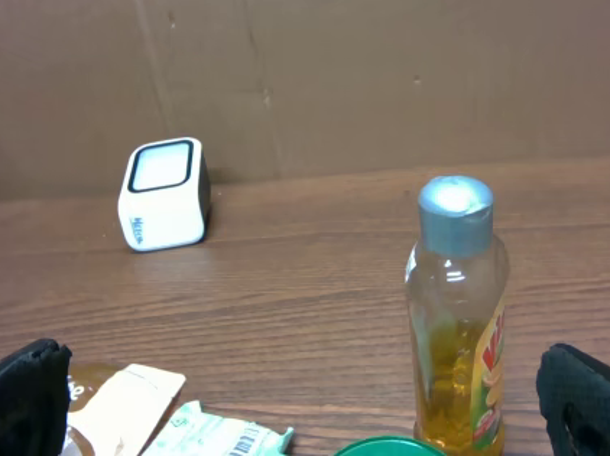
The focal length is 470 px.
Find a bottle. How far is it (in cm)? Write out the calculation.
Pixel: (458, 261)
Edge pixels: (409, 316), (502, 316)
Apparent span = 502 - 409 = 93 px
True span ~ 4.1 cm
Depth = focal length * true span / apparent span = 470 * 4.1 / 93 = 20.7 cm
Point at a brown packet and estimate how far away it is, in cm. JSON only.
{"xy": [122, 393], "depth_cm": 31.2}
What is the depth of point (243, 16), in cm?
56.9
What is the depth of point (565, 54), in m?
0.528
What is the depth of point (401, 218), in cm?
50.5
